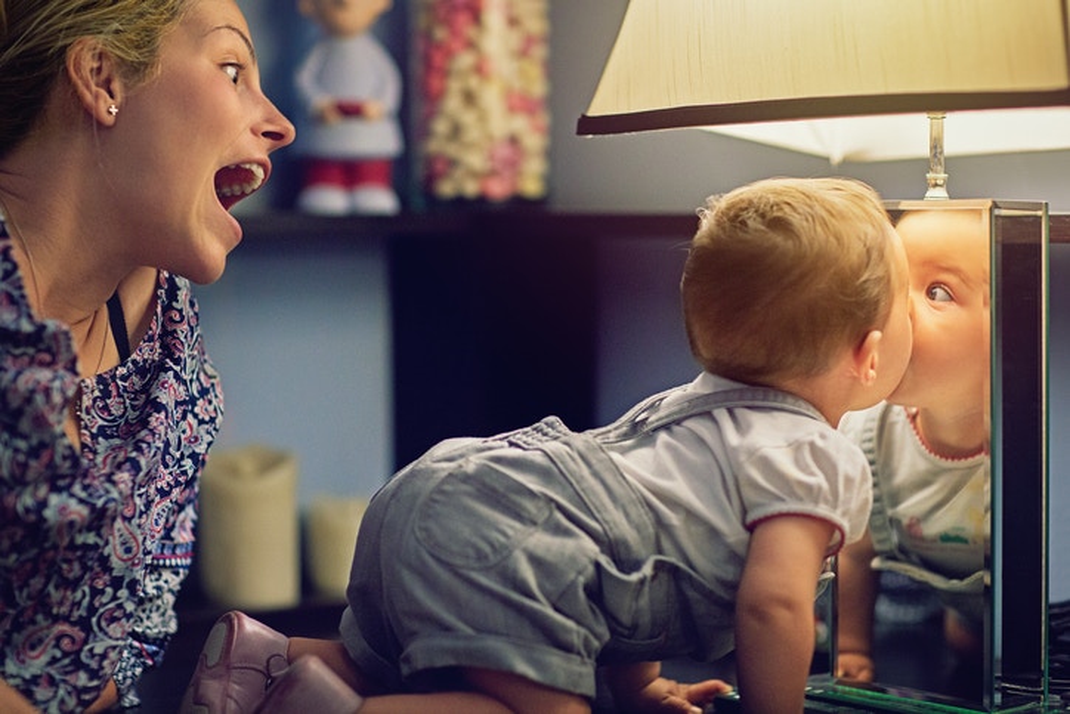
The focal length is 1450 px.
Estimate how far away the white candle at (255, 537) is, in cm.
220.1
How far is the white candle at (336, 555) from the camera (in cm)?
232.8
